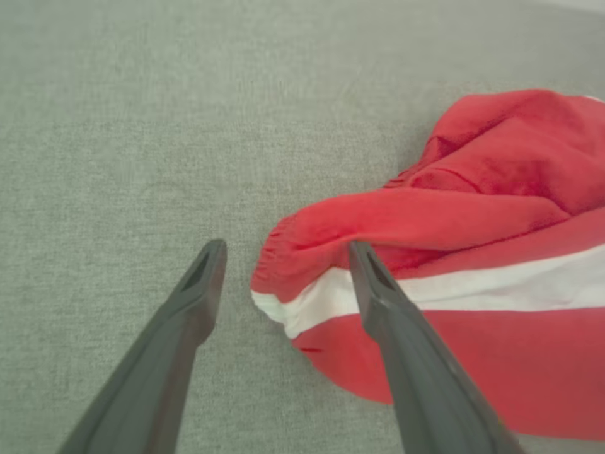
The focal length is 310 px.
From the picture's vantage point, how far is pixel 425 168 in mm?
151

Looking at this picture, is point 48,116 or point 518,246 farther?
point 48,116

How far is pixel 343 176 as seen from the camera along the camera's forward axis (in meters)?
0.181

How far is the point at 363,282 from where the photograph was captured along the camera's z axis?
93 mm

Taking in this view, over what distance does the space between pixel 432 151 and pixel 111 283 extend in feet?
0.564

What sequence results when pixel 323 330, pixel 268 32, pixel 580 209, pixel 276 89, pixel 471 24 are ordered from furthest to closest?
pixel 471 24 > pixel 268 32 > pixel 276 89 > pixel 580 209 > pixel 323 330

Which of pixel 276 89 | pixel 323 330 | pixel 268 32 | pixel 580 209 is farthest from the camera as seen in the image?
pixel 268 32

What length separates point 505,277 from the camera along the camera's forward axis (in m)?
0.133

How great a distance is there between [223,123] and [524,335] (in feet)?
0.632

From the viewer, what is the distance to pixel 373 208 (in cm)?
11.8

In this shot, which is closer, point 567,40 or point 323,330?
point 323,330

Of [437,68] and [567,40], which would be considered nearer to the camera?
[437,68]

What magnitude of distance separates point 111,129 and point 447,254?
184 millimetres

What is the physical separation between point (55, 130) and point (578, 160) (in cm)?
26.9

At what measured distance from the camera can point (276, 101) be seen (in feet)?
0.638

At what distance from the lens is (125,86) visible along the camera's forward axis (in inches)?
7.07

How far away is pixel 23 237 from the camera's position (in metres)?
0.135

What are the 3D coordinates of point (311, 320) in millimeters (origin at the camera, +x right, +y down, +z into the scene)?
(4, 39, 126)

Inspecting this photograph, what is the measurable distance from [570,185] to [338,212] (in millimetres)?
117

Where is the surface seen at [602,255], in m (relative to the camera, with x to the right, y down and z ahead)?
(0.139, 0.013, 0.145)

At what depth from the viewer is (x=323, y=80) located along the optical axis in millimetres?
211

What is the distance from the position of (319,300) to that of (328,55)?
0.182m

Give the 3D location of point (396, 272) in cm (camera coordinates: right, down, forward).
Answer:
(3.9, 1.9, 13.1)
